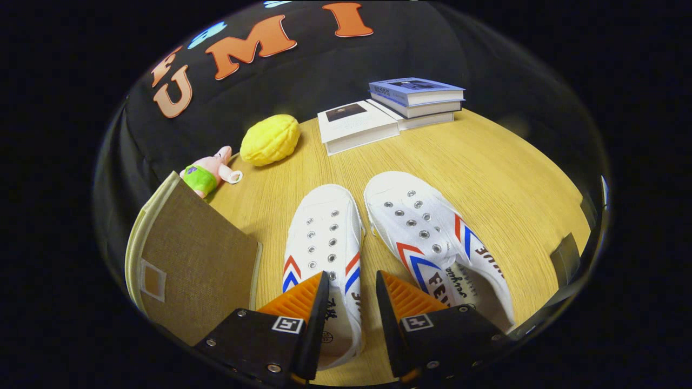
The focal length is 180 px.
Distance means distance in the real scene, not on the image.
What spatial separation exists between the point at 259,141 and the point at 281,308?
37.1cm

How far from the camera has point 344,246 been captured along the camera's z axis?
16.4 centimetres

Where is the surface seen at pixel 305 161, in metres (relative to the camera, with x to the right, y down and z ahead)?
(-0.099, -0.099, 0.368)

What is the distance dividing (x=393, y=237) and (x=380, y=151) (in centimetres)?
21.4

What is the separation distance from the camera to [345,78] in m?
0.52

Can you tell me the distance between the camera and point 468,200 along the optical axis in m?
0.19

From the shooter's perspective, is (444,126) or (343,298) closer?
(343,298)

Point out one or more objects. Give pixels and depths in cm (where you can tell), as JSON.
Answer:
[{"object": "pink plush toy", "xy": [211, 173], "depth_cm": 38.6}, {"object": "table", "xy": [497, 178], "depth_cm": 19.5}, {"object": "brown fabric storage box", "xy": [189, 265]}, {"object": "yellow lemon-shaped toy", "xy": [270, 139], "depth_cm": 33.7}, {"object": "white book", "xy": [357, 125], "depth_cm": 34.5}]

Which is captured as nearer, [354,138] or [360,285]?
[360,285]

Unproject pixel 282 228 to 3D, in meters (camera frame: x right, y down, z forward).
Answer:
(-0.103, 0.046, 0.250)

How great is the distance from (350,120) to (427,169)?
23.9cm

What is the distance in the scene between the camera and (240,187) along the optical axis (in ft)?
1.28

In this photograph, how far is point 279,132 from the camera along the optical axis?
0.34 meters

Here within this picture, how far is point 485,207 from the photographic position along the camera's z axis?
17.6 cm

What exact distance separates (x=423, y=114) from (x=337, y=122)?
20.1 cm

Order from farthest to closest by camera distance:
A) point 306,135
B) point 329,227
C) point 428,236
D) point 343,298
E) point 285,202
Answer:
1. point 306,135
2. point 285,202
3. point 329,227
4. point 428,236
5. point 343,298

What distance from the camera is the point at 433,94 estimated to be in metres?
0.27

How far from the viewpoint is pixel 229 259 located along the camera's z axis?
0.16 metres
